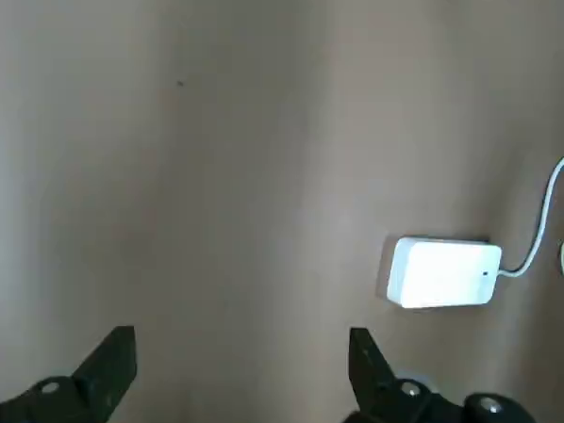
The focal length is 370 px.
Prompt: Quick one: fingertip distance to the phone charger in centimeters? Roughly is fine.
Response: approx. 39 centimetres

